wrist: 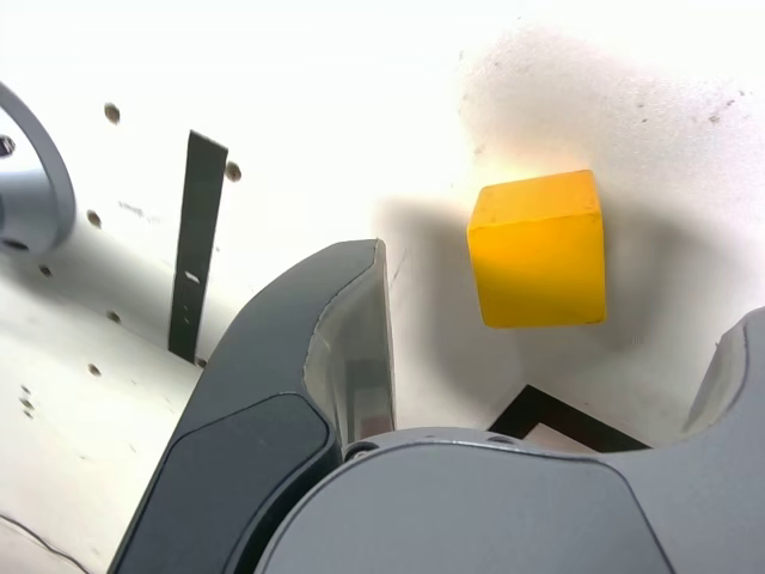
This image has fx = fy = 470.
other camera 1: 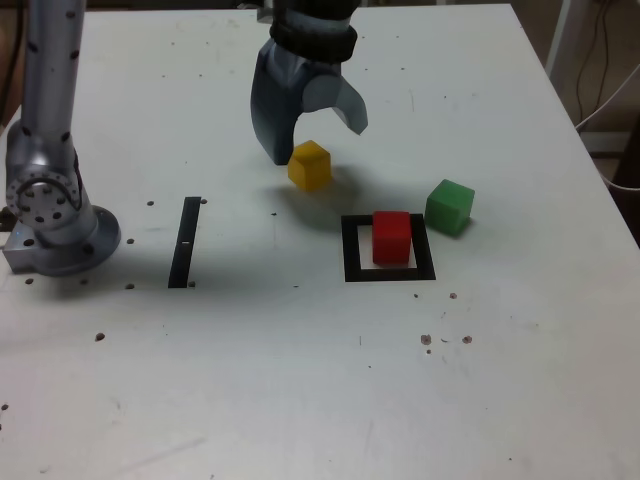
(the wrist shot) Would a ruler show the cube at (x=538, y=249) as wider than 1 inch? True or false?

True

